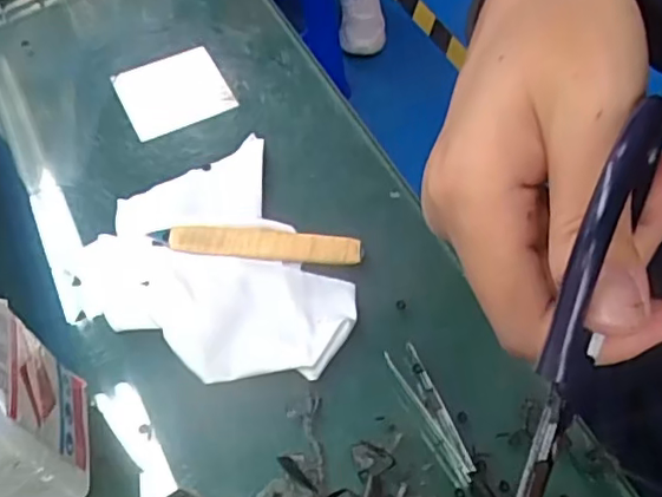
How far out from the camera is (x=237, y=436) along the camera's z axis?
11.85 inches

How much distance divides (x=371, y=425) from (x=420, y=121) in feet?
3.830

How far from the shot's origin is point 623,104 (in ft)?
0.505

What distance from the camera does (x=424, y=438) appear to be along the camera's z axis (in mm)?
300

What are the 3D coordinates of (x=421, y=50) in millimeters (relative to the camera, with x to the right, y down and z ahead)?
(168, -365, 1288)

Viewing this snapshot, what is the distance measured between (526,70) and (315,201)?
22.0cm

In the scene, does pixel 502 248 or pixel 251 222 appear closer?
pixel 502 248

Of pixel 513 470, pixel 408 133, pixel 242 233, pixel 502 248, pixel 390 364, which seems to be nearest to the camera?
pixel 502 248

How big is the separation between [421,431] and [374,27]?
1435 millimetres

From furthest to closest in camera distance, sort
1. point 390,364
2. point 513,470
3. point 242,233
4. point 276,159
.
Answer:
point 276,159 → point 242,233 → point 390,364 → point 513,470

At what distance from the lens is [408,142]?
4.736 ft

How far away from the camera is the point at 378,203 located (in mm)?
378

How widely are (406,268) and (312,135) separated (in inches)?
4.17

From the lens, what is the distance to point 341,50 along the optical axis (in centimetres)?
158.7

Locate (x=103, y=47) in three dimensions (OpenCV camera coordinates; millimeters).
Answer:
(-221, -194, 681)

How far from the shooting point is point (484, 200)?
0.163 meters

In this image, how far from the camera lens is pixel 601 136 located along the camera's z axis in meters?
0.153

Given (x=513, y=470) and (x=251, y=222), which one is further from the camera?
(x=251, y=222)

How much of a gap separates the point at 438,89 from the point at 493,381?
3.564ft

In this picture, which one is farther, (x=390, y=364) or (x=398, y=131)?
(x=398, y=131)

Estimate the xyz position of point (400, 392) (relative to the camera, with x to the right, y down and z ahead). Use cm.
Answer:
(3.2, 6.6, 31.3)

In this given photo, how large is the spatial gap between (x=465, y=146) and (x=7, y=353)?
166 mm

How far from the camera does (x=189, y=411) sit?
30.5cm
